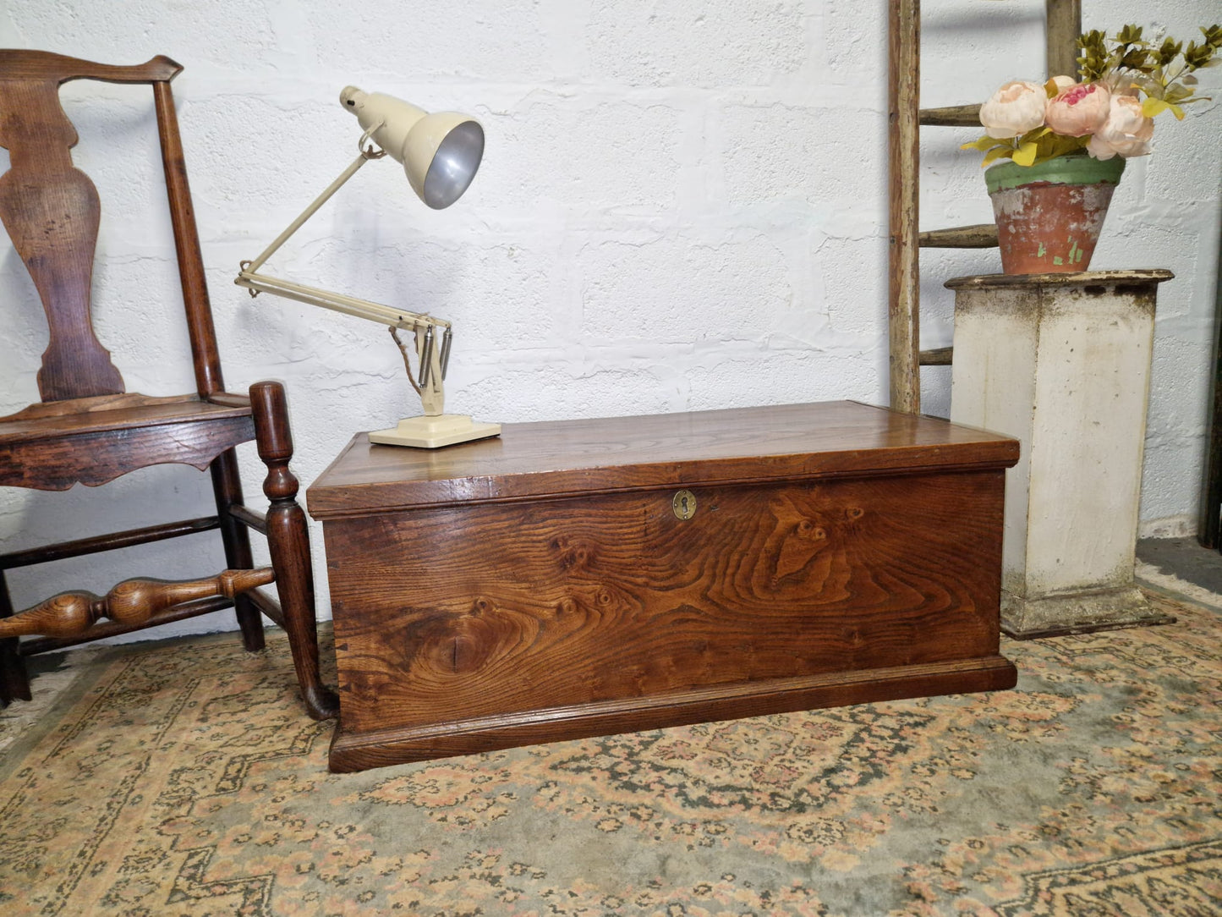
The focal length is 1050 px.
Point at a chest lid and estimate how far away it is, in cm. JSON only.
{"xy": [654, 455], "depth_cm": 139.1}
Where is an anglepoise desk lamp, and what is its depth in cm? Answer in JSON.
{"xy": [436, 186], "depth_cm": 141.9}
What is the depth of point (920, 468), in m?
1.40
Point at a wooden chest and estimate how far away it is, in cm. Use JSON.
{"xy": [655, 573], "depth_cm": 137.6}
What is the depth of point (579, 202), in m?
1.81
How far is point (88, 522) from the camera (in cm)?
175.3
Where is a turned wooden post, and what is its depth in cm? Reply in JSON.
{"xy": [290, 546], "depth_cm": 139.1}
